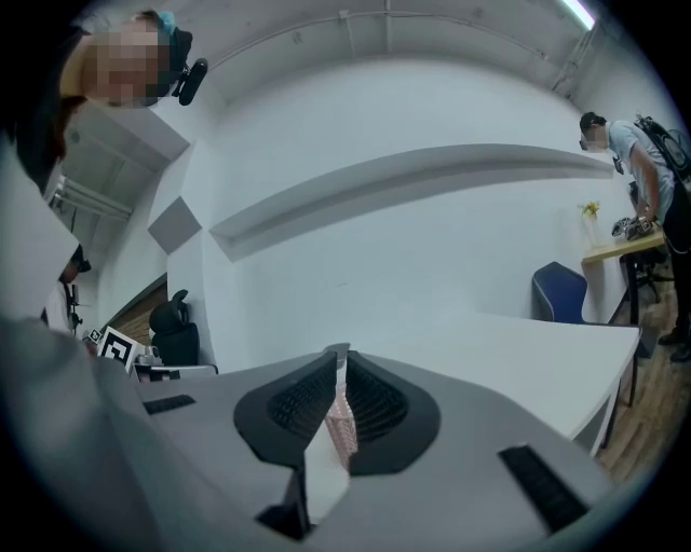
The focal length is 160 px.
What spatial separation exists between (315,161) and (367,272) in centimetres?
56.1

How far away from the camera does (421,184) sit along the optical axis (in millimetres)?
737

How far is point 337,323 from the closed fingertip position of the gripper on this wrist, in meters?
0.613

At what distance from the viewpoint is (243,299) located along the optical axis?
0.786 m

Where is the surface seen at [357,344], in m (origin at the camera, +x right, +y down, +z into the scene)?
(0.051, 0.308, 0.667)

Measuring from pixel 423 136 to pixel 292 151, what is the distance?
25.49 inches

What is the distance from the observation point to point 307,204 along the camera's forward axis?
807 mm

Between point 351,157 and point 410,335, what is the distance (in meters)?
0.812

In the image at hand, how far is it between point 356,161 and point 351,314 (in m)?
0.665

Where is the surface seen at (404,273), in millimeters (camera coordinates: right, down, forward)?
(253, 1, 686)

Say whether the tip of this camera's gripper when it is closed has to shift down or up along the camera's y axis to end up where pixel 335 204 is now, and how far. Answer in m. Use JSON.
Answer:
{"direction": "up", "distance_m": 0.402}

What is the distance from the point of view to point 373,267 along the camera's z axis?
71.0 cm

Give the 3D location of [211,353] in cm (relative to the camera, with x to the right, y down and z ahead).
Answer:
(-60.0, 35.7, 55.9)

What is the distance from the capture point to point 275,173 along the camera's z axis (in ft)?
2.223

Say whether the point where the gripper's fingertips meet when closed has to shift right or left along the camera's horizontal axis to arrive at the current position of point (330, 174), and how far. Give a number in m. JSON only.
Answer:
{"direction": "left", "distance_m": 0.059}

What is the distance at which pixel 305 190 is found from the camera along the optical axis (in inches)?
27.47

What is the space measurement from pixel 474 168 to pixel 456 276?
677 mm

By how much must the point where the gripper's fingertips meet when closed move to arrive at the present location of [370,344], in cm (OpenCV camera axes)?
(11.3, 25.3, 55.3)

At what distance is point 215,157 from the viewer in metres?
0.811

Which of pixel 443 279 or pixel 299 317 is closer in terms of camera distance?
pixel 443 279

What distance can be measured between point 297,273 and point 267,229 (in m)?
0.321

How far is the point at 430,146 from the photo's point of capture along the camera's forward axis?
582mm

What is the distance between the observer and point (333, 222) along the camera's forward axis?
0.772 meters

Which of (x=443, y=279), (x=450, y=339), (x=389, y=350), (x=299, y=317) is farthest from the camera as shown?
(x=299, y=317)

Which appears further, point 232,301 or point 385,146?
point 232,301

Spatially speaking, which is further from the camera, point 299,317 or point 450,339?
point 299,317

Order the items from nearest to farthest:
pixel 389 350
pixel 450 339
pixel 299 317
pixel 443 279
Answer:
1. pixel 450 339
2. pixel 389 350
3. pixel 443 279
4. pixel 299 317
